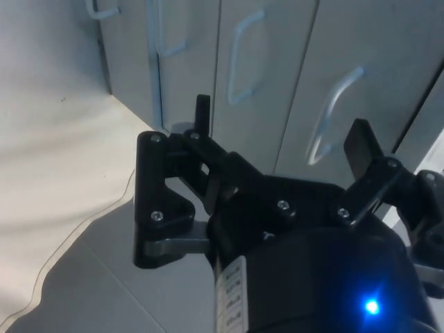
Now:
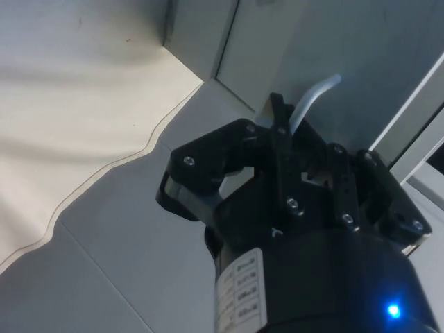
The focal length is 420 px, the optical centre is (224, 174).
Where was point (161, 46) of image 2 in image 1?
[108, 94]
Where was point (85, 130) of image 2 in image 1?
[44, 194]
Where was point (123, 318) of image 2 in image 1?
out of view
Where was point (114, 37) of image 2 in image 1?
[42, 100]
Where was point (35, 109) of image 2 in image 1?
out of view
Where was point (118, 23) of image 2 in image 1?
[42, 86]
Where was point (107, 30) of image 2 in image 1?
[31, 96]
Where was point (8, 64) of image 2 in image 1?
out of view
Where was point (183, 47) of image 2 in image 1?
[125, 94]
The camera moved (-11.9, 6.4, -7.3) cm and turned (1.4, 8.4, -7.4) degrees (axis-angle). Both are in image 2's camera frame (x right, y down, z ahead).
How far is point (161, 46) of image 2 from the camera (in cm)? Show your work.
Same point in image 1: (108, 94)
Lens distortion: small
With the camera's turn undone = (108, 94) rotated by (-1.4, -8.4, 7.4) degrees = (51, 82)
Disparity in x = 51 - 161 = -110 px
Pixels from centre = 51 - 224 = -173 px
Depth = (focal length * move right - pixels from centre * move ahead) / disparity = (420 * (-11.9) - (-173) * (-7.3)) / (-110) = (-4998 - 1262.9) / (-110) = -6260.9 / (-110) = 56.9 cm
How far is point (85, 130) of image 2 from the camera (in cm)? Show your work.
Same point in image 1: (44, 194)
Lens distortion: small
With the camera's turn undone = (44, 194) rotated by (-1.4, -8.4, 7.4) degrees = (-36, 177)
Disparity in x = -36 - 85 = -121 px
Pixels from centre = -36 - 224 = -260 px
Depth = (focal length * move right - pixels from centre * move ahead) / disparity = (420 * (-11.9) - (-260) * (-7.3)) / (-121) = (-4998 - 1898) / (-121) = -6896 / (-121) = 57.0 cm
